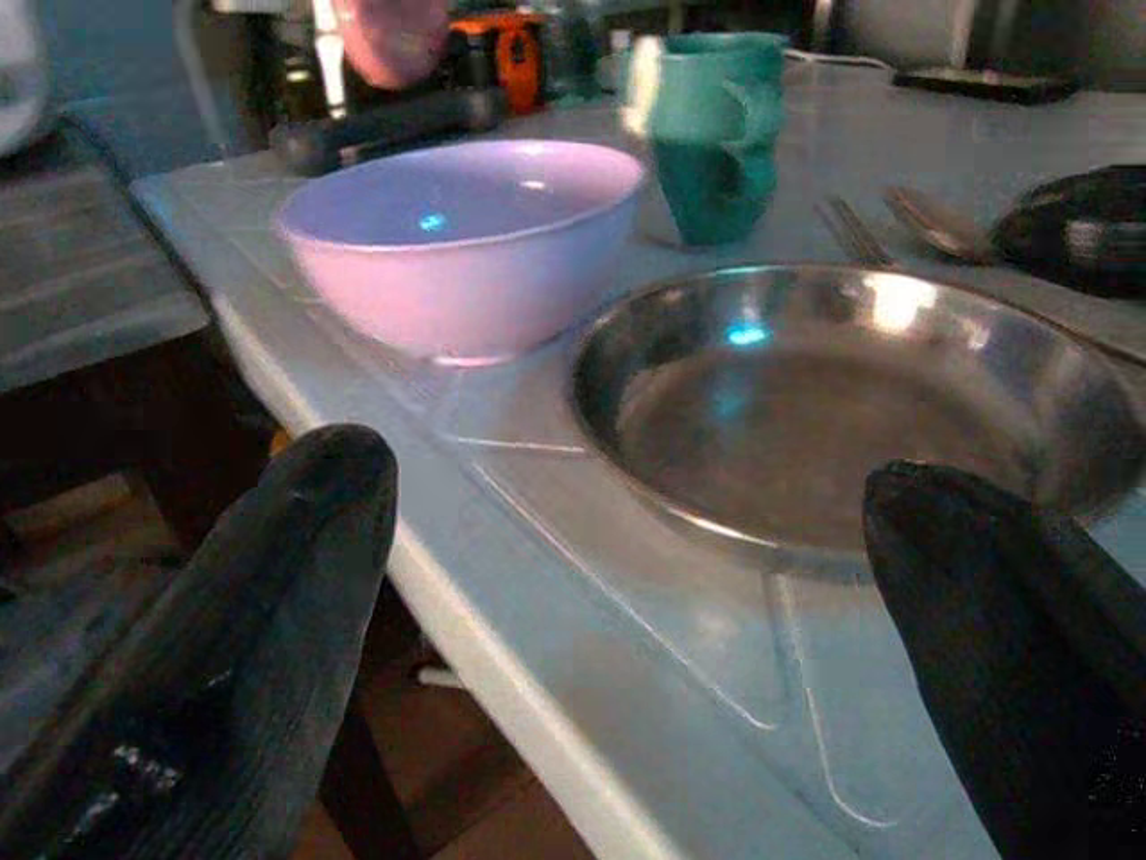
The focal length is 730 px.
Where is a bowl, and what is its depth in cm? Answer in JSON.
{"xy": [462, 251], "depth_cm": 22.6}
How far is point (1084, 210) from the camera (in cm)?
29.3
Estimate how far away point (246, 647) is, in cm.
5.9
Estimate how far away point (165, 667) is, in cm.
5.5
